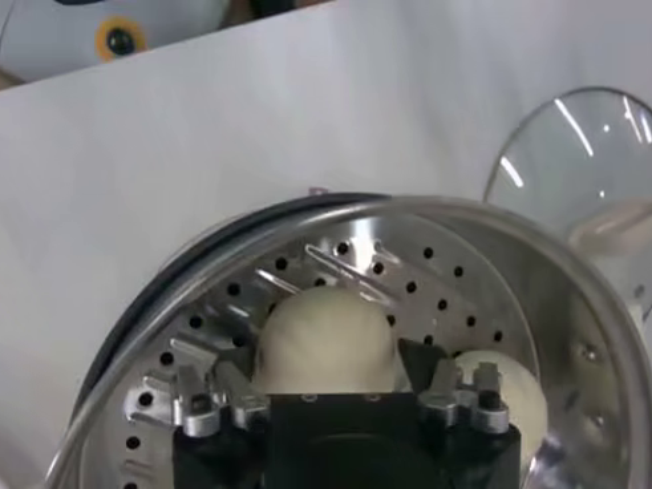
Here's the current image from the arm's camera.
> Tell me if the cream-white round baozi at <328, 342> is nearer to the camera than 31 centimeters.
Yep
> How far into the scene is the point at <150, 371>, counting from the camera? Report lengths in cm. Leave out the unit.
21.3
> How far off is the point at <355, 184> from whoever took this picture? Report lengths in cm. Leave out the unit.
40.1
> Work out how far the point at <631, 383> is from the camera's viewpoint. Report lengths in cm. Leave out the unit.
23.1
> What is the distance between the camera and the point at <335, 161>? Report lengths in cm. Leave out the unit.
39.3
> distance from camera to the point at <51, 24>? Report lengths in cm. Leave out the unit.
73.1
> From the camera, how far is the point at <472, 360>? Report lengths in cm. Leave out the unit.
26.2
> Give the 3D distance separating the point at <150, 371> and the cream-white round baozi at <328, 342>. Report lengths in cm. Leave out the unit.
9.0
